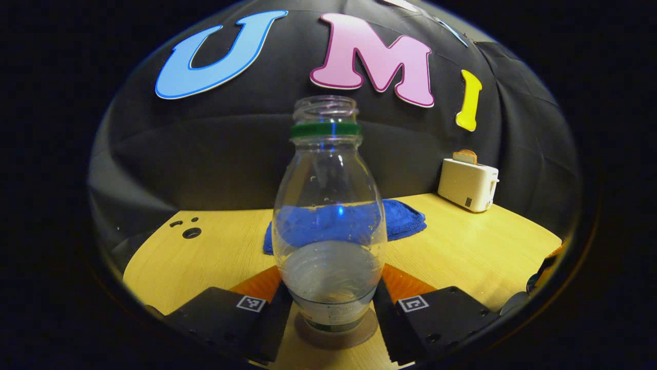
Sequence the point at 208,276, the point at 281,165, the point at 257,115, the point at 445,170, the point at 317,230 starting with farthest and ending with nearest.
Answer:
the point at 445,170
the point at 281,165
the point at 257,115
the point at 208,276
the point at 317,230

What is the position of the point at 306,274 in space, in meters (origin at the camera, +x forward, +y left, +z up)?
(0.073, 0.012, -0.052)

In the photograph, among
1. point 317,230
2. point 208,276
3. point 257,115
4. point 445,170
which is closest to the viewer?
point 317,230

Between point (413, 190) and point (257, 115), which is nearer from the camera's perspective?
point (257, 115)

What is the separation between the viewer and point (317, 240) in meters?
0.071

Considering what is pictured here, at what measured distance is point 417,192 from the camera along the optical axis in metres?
0.401

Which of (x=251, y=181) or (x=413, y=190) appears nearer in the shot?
(x=251, y=181)

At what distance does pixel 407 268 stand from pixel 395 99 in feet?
1.102

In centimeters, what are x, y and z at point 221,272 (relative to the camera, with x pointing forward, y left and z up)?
(15.6, 14.7, -13.3)

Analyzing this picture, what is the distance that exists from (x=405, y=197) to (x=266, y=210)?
1.130ft

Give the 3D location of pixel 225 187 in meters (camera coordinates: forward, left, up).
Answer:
(0.278, 0.206, -0.002)

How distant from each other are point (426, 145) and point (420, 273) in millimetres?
315

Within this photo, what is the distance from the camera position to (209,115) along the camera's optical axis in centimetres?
20.2

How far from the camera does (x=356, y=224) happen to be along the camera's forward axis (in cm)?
7.2

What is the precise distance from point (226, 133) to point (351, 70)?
0.829 feet

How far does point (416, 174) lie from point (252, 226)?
1.288 ft

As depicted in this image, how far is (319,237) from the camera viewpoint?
71 mm

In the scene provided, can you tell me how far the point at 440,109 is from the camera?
29.1cm

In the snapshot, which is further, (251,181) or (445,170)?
(445,170)

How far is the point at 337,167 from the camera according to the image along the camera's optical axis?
72mm

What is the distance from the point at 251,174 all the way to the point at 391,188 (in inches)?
12.07

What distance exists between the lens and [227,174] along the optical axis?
0.266m

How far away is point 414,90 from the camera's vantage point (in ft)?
0.830
